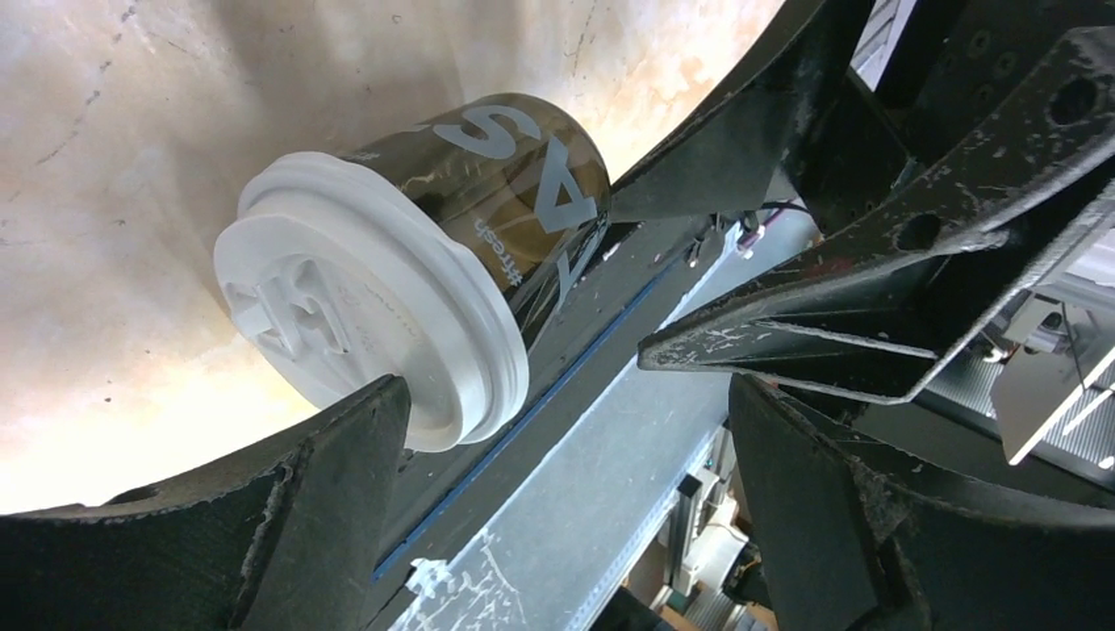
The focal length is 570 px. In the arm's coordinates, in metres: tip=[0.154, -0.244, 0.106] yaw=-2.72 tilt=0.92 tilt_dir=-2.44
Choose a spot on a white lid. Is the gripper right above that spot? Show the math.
White lid: at (362, 296)
Spot straight below the gripper: (350, 267)
Gap right in the picture ≈ -0.032 m, after correcting for the viewing angle (in raw pixels, the point is right of the landing spot)
Gap up in the picture ≈ 0.033 m, after correcting for the viewing angle (in raw pixels, the point is below the landing spot)
Picture right, in the arm's axes = (cos(yaw), sin(yaw)) = (cos(-2.72), sin(-2.72)) = (-0.912, -0.409)
Picture up, in the arm's axes = (-sin(yaw), cos(yaw)) = (0.409, -0.912)
Move = gap right * picture right + gap up * picture up = -0.032 * (-0.912, -0.409) + 0.033 * (0.409, -0.912) = (0.043, -0.017) m
Target = tip + move = (0.154, -0.244) + (0.043, -0.017) = (0.197, -0.261) m
Distance to move = sqrt(0.043^2 + (-0.017)^2) = 0.046 m
Lined up (within 0.02 m)? 0.046 >= 0.02, so no
